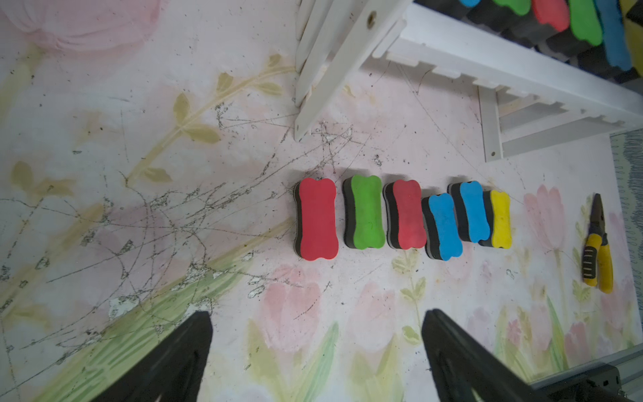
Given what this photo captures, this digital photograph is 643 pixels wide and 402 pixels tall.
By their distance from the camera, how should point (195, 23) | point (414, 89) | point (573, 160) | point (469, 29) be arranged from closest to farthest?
1. point (469, 29)
2. point (195, 23)
3. point (414, 89)
4. point (573, 160)

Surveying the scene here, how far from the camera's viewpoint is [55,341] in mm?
156

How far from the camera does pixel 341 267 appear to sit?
23.5 centimetres

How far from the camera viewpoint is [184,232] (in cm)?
19.0

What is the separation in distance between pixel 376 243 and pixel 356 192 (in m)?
0.053

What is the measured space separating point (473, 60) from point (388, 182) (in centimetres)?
15.6

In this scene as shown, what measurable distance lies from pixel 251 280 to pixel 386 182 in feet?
0.582

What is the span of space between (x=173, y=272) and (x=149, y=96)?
5.56 inches

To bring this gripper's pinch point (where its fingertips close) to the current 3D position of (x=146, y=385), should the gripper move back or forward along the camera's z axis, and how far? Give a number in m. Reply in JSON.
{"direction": "back", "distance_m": 0.034}

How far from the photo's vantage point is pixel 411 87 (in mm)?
297

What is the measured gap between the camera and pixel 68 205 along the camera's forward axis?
16.7 cm

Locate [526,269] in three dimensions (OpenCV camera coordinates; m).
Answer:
(0.310, 0.102, 0.333)

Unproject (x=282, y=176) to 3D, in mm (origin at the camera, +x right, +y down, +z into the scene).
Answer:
(-34, -19, 225)

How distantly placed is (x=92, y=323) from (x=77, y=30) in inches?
8.44

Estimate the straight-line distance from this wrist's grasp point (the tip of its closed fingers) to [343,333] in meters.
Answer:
0.156

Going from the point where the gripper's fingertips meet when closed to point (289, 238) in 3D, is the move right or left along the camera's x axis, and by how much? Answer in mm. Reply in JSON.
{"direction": "left", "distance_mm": 27}

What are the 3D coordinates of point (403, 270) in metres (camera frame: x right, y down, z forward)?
(0.099, 0.080, 0.260)

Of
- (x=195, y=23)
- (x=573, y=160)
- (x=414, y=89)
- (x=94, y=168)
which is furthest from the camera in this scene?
(x=573, y=160)

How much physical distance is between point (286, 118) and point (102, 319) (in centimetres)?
21.5

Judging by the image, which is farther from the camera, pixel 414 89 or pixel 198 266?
pixel 414 89

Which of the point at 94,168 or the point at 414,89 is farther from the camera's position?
the point at 414,89

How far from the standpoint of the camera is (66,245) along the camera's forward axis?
0.538ft

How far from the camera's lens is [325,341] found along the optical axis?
22.0cm

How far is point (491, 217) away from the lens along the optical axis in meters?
0.294

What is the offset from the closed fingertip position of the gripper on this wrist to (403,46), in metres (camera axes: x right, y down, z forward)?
(0.042, -0.118, 0.014)

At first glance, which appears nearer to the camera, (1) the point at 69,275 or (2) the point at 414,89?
(1) the point at 69,275

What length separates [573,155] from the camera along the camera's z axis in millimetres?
413
